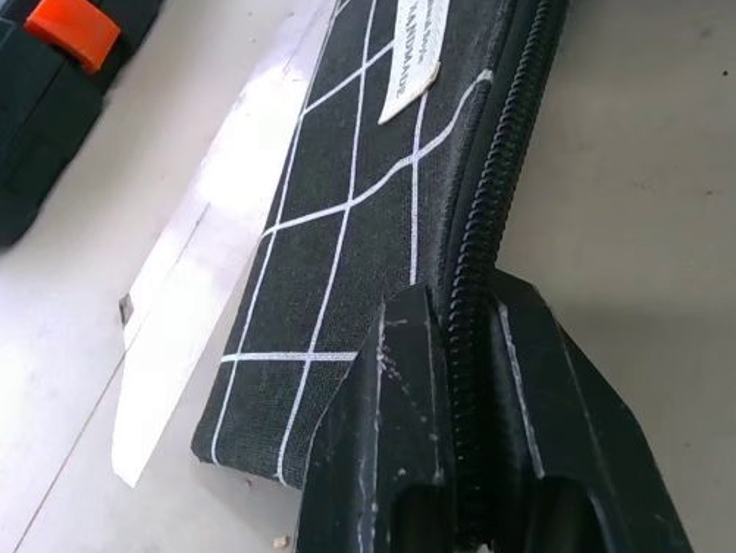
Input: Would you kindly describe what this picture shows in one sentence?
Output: A gripper's jaws are positioned at the zipped edge of a dark fabric pouch with a white grid pattern, lying on a pale surface near a dark object with an orange part.
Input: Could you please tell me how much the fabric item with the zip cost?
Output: The photo can't show its price.
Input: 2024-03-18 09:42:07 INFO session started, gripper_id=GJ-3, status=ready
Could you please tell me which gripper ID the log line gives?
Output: GJ-3
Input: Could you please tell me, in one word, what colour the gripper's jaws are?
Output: Black
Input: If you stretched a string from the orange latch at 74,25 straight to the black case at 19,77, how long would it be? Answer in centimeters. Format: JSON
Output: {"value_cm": 3.8}
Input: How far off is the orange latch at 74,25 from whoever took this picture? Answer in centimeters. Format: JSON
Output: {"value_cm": 29.0}
